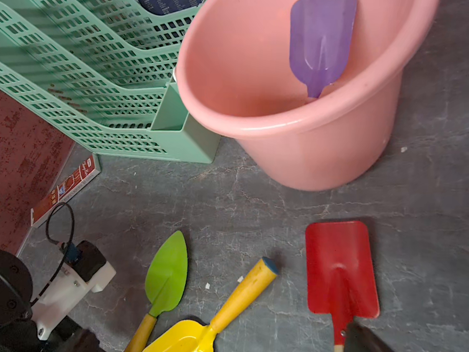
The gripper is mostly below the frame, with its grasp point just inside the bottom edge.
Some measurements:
How much more must the gripper move forward for its fingers to be level with the purple scoop located at (321, 17)?

11.0 inches

what correction lines the end effector up with the purple scoop located at (321, 17)? horizontal and vertical

right: 4.2 inches, up: 4.1 inches

Sideways distance, fingertips to the lime-green leaf-shaped trowel located at (166, 280)?

left: 3.1 inches

how much further forward from the fingertips to the lime-green leaf-shaped trowel located at (166, 280)

9.6 inches

